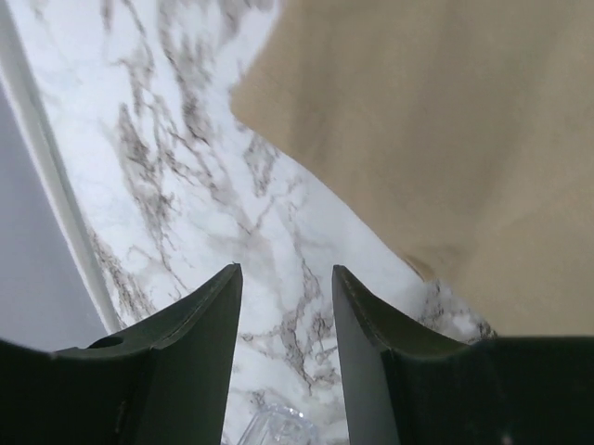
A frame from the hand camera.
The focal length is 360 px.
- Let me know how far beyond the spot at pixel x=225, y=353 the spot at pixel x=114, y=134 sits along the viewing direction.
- 0.121 metres
